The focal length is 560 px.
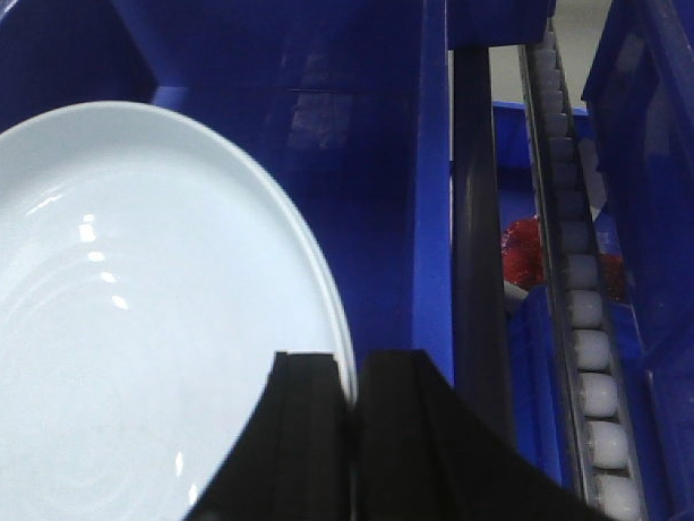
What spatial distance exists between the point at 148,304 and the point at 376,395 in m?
0.10

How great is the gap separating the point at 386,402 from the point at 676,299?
13.41 inches

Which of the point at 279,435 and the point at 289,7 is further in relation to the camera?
the point at 289,7

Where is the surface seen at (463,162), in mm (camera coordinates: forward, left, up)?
(523, -109, 92)

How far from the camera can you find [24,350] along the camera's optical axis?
0.18m

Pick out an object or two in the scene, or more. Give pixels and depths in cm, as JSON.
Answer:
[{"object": "plate", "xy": [133, 326], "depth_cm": 17.6}]

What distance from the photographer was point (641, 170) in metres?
0.43

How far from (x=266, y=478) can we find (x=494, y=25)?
2.008ft

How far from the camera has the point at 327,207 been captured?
51.1 centimetres

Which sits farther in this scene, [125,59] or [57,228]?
[125,59]

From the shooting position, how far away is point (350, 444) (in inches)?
3.76

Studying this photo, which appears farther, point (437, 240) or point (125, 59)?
point (125, 59)

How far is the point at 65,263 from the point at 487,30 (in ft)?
1.78

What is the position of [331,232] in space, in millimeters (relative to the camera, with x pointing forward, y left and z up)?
(493, 14, 25)

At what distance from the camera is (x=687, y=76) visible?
35.3cm

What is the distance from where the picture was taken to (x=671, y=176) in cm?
38.1

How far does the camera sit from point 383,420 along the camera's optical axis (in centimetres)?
9.3

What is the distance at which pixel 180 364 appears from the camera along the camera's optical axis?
6.66 inches
